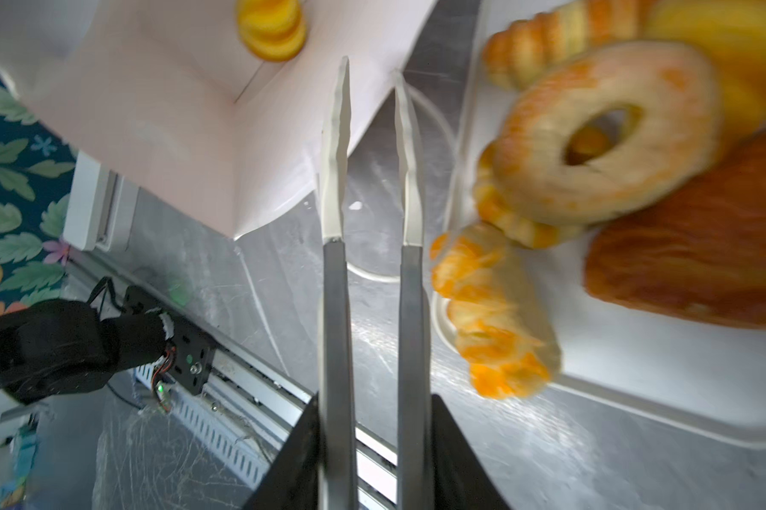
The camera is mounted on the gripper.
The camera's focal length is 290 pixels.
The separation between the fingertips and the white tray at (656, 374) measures 216 millimetres.
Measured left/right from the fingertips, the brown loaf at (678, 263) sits 175 millimetres to the right.
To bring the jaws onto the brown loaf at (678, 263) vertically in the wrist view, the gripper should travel 5 millimetres up.
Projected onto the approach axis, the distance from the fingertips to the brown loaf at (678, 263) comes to 79 millimetres.
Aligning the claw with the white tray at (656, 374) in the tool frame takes 190 millimetres to the right and 72 millimetres down.
